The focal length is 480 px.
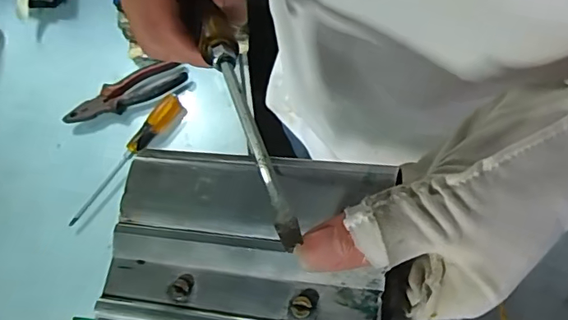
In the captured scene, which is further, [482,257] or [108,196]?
[108,196]

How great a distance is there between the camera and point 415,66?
26.0 centimetres

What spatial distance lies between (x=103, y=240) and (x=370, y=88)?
1.950 feet

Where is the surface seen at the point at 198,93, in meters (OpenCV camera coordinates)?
(-0.131, -0.104, 0.781)

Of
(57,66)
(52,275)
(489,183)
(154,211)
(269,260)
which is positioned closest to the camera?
(489,183)

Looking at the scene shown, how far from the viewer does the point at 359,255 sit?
168 mm

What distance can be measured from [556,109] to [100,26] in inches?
34.31

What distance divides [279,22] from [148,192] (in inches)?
8.91

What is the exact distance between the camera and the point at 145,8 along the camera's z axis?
0.287 meters

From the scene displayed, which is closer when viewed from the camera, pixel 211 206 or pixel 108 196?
pixel 211 206

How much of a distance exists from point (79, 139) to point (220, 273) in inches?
26.60

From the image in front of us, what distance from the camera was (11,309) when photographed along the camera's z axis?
0.730m

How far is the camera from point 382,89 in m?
0.295

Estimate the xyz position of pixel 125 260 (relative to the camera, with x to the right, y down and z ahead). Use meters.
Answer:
(-0.068, 0.044, 0.217)

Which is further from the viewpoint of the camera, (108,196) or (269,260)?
(108,196)

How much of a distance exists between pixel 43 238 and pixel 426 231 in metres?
0.715

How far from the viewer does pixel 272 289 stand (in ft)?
0.631

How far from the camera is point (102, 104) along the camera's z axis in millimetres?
788

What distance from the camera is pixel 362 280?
181 millimetres

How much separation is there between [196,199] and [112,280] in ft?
0.169

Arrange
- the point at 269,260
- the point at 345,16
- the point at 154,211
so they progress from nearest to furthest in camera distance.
the point at 269,260 < the point at 154,211 < the point at 345,16

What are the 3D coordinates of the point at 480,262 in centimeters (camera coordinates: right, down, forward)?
(7.2, 3.8, 16.6)

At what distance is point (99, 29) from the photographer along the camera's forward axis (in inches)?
35.52
